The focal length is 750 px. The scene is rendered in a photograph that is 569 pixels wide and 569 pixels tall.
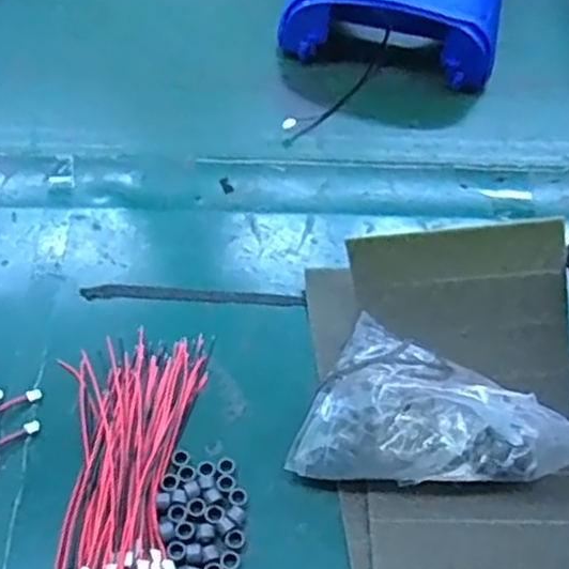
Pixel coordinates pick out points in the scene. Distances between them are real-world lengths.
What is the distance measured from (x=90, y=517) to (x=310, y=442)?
119 mm

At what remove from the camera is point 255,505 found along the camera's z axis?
1.261 ft

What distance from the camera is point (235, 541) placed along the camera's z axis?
0.36 meters

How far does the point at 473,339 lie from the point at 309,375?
0.10 metres

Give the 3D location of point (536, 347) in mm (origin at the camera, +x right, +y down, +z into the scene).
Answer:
(145, 37, 432)

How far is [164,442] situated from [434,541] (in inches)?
6.00

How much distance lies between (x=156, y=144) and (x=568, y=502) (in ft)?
1.21

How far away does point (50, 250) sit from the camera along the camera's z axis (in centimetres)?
48.7

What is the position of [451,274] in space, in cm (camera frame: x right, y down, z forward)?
(9.7, -0.5, 44.1)

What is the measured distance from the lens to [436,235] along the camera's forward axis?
438 millimetres

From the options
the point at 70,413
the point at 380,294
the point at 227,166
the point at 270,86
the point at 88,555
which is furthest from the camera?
the point at 270,86

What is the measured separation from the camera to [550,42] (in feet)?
2.22

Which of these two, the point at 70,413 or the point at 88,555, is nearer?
the point at 88,555

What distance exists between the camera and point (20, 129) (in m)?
0.57

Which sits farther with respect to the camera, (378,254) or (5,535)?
(378,254)

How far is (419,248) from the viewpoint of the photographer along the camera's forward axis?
44.3cm

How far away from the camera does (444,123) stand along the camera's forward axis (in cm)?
60.3

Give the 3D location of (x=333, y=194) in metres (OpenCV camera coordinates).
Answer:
(0.034, -0.062, 0.538)

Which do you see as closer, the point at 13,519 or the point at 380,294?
the point at 13,519

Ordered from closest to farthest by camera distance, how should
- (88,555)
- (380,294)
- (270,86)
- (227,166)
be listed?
(88,555) < (380,294) < (227,166) < (270,86)

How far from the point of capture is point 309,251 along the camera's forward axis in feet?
1.65

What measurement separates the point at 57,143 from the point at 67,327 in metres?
0.17

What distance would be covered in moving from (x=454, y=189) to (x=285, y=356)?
19.0 cm
